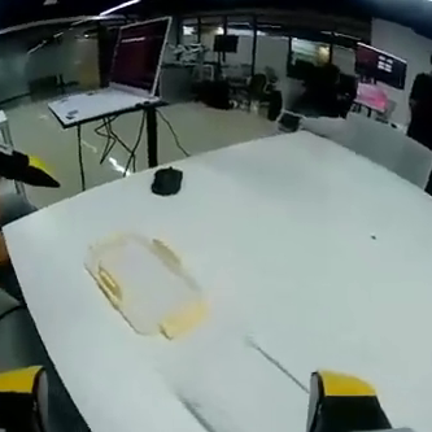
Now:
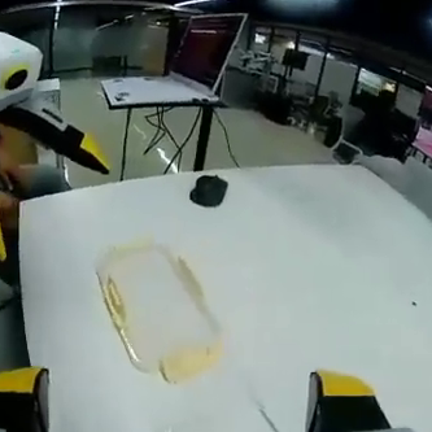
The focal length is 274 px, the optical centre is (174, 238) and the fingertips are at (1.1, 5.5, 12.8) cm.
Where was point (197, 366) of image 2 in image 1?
[190, 322]
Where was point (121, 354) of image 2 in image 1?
[123, 326]
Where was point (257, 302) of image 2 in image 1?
[230, 262]
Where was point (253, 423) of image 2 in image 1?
[250, 358]
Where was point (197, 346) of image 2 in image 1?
[187, 306]
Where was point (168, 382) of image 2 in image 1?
[169, 339]
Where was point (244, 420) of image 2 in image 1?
[242, 357]
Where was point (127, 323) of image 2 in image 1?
[124, 300]
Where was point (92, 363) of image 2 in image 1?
[101, 339]
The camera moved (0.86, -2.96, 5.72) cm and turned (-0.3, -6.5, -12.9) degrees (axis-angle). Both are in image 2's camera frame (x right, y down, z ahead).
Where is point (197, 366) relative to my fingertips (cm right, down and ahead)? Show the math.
Match in image 1: (190, 322)
Lens distortion: too large to triangulate
Depth by eye ≈ 26.9 cm
Right of the camera ≈ 2.5 cm
Down from the camera ≈ 13.7 cm
From the fingertips = (right, down, depth) − fingertips = (2.5, 13.7, 26.9) − (1.1, 5.5, 12.8) = (1.4, 8.2, 14.1) cm
Would the fingertips close on that exact spot? no
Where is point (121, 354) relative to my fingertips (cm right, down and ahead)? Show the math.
Match in image 1: (123, 326)
Lens distortion: too large to triangulate
Depth by eye ≈ 27.0 cm
Right of the camera ≈ -5.7 cm
Down from the camera ≈ 12.4 cm
From the fingertips = (right, down, depth) − fingertips = (-5.7, 12.4, 27.0) − (1.1, 5.5, 12.8) = (-6.8, 6.9, 14.2) cm
Would the fingertips close on that exact spot? no
